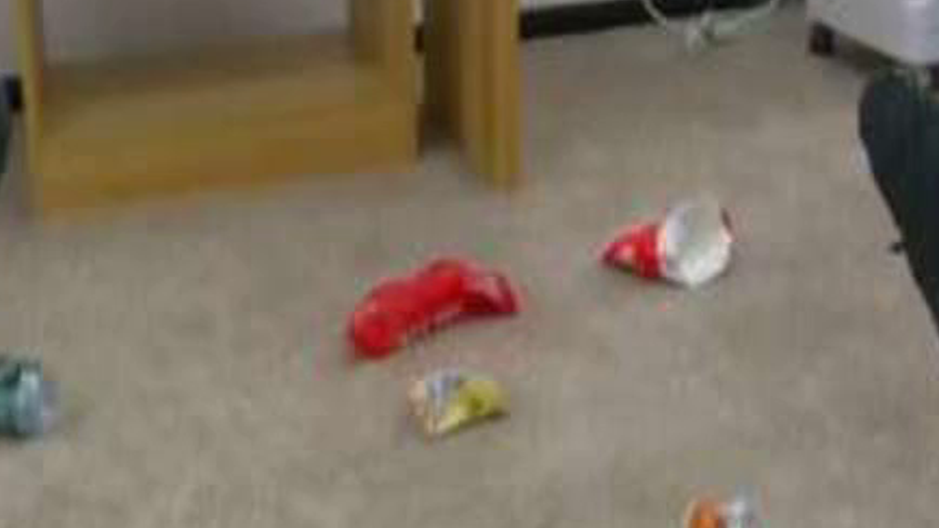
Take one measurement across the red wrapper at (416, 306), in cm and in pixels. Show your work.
True size ≈ 20.1 cm
Opposite edges: (347, 329), (506, 277)
Apparent size = √((506 − 347)² + (329 − 277)²) = 167 px
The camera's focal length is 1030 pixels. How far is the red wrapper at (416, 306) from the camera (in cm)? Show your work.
Depth = focal length × true size / apparent size = 1030 × 20.1 / 167 = 124.0 cm
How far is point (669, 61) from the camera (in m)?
2.01
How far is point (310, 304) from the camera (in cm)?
126.6
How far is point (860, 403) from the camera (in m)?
1.03
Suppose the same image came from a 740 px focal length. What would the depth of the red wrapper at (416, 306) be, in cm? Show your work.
Depth = focal length × true size / apparent size = 740 × 20.1 / 167 = 89.1 cm
